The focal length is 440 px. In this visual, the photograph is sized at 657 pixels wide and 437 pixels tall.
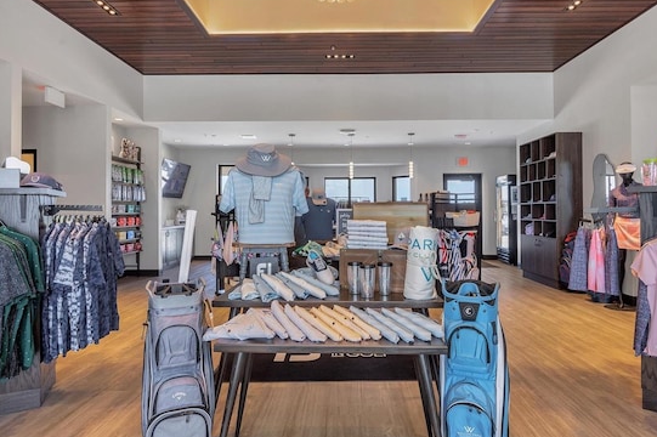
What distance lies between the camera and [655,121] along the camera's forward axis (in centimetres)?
562

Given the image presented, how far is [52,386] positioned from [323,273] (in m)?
2.31

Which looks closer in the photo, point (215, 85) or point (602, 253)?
point (602, 253)

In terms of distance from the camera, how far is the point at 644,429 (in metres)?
2.57

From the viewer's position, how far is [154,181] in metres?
8.56

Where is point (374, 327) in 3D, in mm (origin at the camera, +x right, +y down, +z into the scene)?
(220, 515, 2105)

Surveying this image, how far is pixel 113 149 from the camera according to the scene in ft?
26.1

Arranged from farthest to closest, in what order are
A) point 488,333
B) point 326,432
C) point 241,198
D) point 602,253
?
point 602,253
point 241,198
point 326,432
point 488,333

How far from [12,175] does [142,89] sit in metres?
5.30

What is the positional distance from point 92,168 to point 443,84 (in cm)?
587

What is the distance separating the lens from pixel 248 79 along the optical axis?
303 inches

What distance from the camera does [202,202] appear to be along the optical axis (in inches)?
470

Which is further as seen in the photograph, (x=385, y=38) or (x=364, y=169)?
(x=364, y=169)

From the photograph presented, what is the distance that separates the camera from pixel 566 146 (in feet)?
22.8

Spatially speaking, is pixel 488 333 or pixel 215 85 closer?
pixel 488 333

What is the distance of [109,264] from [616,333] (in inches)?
190

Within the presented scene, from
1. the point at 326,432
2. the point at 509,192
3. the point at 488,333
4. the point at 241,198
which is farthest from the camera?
the point at 509,192

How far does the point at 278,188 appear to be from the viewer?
10.9 feet

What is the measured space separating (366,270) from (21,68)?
472 cm

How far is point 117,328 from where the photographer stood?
341 cm

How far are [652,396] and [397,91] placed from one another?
596cm

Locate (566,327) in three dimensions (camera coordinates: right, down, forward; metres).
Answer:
(2.60, 1.19, 4.78)

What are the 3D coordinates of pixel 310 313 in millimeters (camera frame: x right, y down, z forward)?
(-91, 479, 2239)
